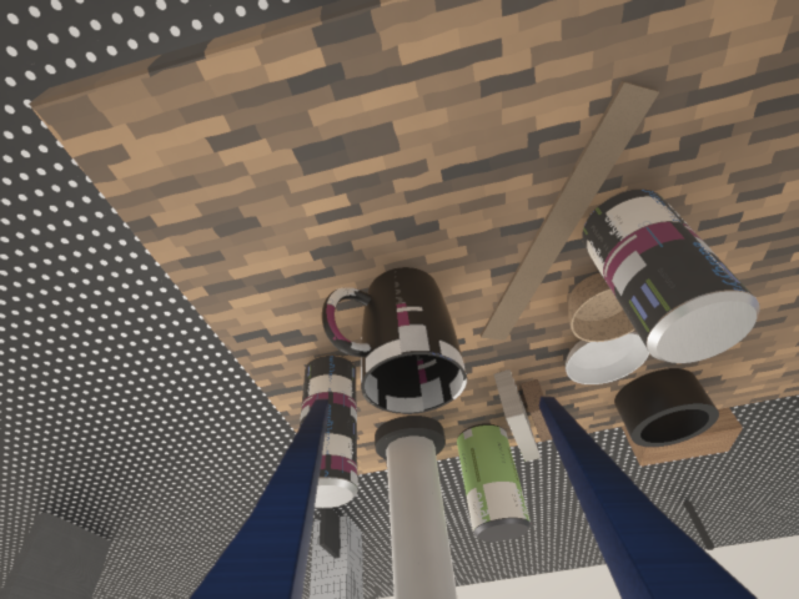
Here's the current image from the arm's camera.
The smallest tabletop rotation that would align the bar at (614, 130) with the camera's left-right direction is 76 deg.
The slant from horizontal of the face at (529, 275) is 0 deg.
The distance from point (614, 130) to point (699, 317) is 5 in.
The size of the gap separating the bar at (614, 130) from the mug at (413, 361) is 2 in.
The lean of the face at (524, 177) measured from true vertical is 90 deg.
